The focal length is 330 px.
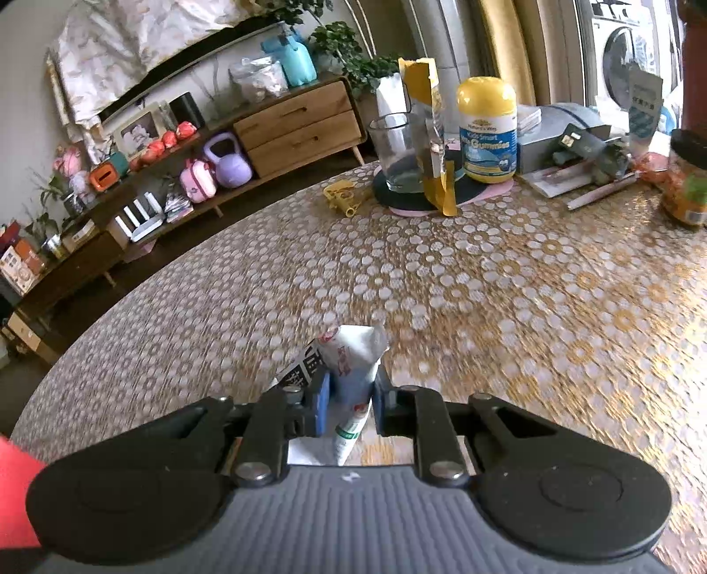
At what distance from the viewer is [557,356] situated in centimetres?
18.1

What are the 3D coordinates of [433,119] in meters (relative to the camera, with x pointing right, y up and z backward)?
(0.072, 0.151, -0.250)

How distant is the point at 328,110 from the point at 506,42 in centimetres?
83.2

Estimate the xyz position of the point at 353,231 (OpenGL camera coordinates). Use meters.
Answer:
(0.004, 0.066, -0.336)

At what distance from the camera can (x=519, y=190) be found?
11.96 inches

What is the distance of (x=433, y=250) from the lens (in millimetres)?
283

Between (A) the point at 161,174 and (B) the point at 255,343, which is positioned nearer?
(B) the point at 255,343

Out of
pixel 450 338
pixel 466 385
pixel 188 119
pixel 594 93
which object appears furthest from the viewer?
pixel 188 119

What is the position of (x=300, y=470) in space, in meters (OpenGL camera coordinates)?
(-0.009, -0.033, -0.056)

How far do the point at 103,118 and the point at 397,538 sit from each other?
199.9cm

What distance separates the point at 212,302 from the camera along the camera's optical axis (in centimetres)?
33.1

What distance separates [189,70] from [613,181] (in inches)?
70.51

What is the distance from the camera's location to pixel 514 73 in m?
1.031

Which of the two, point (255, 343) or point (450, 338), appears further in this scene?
point (255, 343)

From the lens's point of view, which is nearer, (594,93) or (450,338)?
(450,338)

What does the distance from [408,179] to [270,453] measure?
0.327 metres

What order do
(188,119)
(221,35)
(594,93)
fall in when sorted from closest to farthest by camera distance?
(594,93)
(221,35)
(188,119)

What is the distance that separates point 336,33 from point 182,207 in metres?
1.088

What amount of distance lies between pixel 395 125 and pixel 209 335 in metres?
0.287

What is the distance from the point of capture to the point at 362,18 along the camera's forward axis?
1093mm

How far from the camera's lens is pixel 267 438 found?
0.217ft

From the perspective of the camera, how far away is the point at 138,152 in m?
1.397

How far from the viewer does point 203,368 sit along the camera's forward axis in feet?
0.890
